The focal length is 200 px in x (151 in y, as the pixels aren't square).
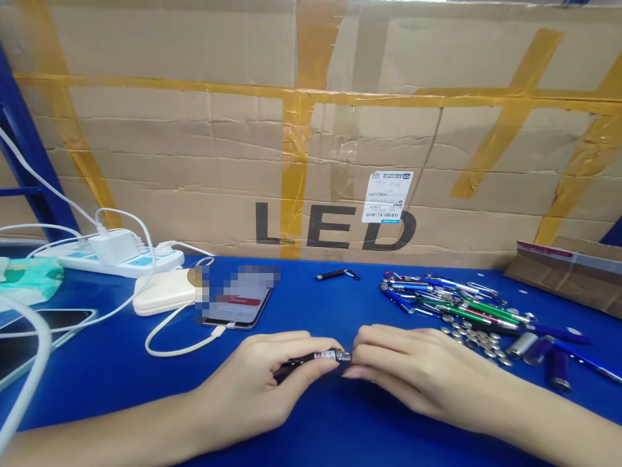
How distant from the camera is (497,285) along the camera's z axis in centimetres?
41.3

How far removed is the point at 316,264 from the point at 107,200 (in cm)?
45.5

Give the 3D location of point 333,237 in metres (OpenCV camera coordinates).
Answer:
(0.047, 0.012, 0.440)

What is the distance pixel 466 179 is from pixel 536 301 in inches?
11.71

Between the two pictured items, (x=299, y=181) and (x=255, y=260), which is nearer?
(x=299, y=181)

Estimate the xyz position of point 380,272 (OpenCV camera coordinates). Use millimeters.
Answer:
(139, 105, 419)

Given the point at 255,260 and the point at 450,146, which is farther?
the point at 255,260

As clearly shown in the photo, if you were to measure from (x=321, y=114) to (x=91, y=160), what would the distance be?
0.410m

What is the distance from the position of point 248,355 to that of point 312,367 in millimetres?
50

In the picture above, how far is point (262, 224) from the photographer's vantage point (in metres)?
0.427

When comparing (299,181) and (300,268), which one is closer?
(299,181)

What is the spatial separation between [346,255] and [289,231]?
0.146m

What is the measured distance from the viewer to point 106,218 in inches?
16.00

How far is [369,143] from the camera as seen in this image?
0.351 meters

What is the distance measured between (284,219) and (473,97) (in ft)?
1.315

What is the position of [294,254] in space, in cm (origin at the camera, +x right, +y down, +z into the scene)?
(-3.7, 6.2, 45.7)

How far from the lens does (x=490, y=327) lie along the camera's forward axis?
27.7 cm

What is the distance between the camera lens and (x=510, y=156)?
36.6 cm

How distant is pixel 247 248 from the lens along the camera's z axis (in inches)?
17.69

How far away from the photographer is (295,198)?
15.69 inches

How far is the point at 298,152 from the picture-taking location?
0.355m
